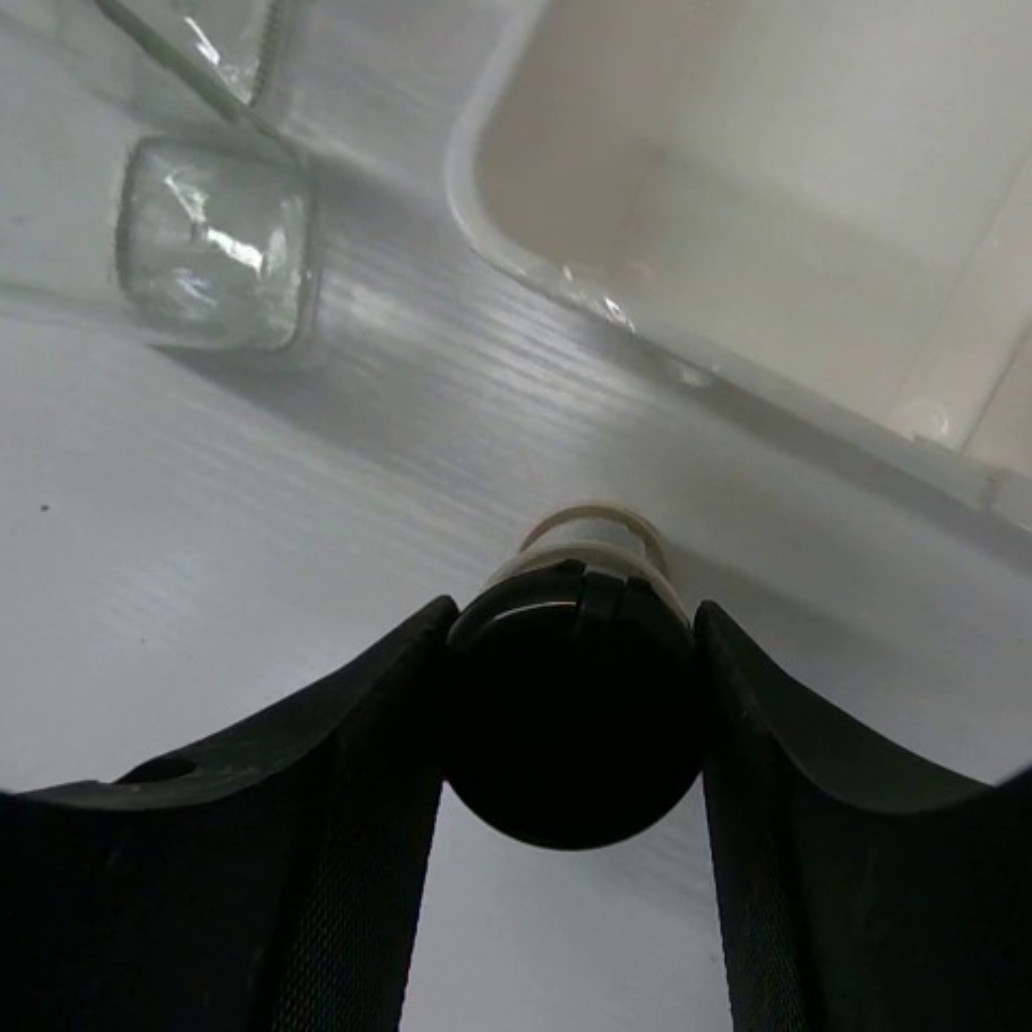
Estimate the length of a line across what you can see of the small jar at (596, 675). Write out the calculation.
Real size ≈ 3.6 cm
Edge pixels: (435, 707), (693, 656)
Size in the image = √((693 − 435)² + (707 − 656)²) = 263 px
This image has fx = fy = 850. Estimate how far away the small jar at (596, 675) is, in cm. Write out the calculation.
Distance from the camera = focal length × real size ÷ size in the image = 850 × 3.6 ÷ 263 = 11.6 cm
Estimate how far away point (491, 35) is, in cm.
20.8
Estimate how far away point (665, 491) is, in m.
0.22
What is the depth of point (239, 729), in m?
0.09
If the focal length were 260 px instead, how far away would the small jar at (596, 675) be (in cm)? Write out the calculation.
Distance from the camera = focal length × real size ÷ size in the image = 260 × 3.6 ÷ 263 = 3.6 cm
